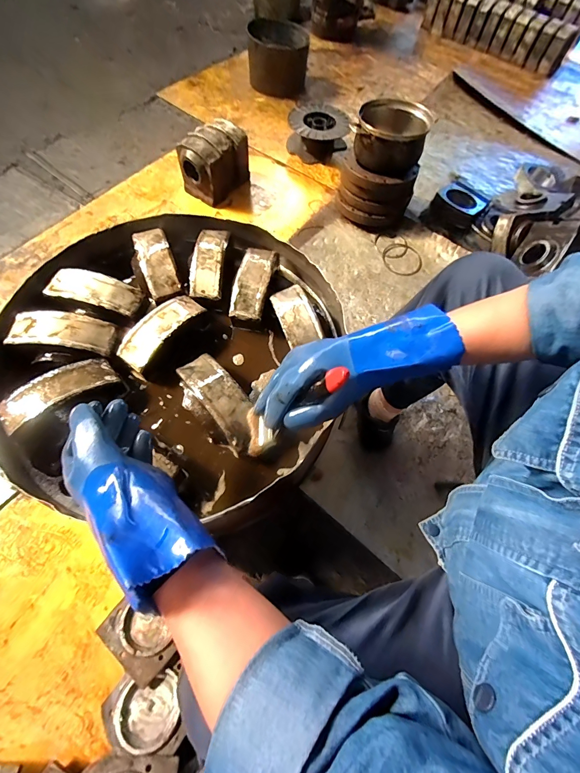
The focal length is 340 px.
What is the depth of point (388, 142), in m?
1.02
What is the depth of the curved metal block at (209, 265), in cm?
65.2
